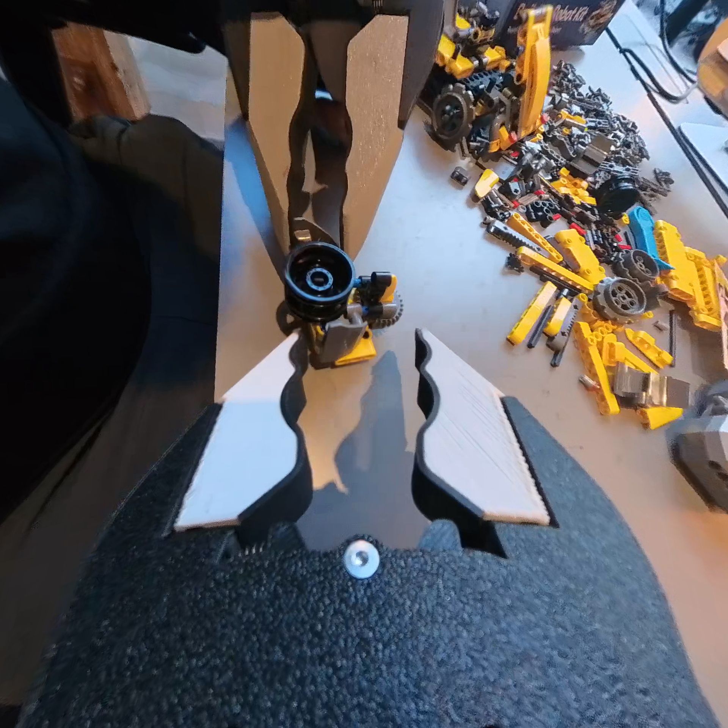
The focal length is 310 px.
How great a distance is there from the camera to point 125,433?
21.2 centimetres

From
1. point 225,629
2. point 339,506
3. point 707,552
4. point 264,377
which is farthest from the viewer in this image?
point 707,552

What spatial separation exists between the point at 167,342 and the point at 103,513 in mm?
123

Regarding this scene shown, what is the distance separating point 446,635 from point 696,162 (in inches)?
26.38

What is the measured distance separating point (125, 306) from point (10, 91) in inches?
4.65

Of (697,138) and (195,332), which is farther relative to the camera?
(697,138)

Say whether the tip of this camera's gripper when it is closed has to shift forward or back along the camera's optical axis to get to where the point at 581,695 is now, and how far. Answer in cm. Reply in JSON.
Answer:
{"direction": "back", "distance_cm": 11.4}

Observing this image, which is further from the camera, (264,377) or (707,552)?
(707,552)

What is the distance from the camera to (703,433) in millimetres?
201

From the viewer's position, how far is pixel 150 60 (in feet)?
3.766

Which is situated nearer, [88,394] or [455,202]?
[88,394]

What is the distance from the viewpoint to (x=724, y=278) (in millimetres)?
293

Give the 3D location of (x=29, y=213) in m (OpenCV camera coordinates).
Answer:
(-0.166, -0.075, 0.152)

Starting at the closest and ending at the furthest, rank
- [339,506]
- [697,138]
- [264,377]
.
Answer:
[264,377], [339,506], [697,138]

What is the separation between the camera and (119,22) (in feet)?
0.900

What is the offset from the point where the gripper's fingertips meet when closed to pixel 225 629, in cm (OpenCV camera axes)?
(-1.9, 5.2, -10.9)

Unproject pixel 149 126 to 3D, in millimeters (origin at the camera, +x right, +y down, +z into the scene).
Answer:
(-220, -244, 313)

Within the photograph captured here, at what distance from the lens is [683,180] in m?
0.391

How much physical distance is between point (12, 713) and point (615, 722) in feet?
0.962

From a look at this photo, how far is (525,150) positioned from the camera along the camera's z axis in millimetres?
299

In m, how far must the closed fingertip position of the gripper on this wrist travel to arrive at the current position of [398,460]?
0.069

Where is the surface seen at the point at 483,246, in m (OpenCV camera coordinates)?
(0.095, -0.093, 0.243)

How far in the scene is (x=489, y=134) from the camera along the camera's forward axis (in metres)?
0.262

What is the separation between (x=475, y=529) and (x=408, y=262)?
0.186 meters

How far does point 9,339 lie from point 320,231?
155mm

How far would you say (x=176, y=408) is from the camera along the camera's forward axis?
229 millimetres

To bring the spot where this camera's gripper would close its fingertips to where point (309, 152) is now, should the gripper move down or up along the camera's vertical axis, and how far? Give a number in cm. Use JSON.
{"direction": "up", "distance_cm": 12.7}
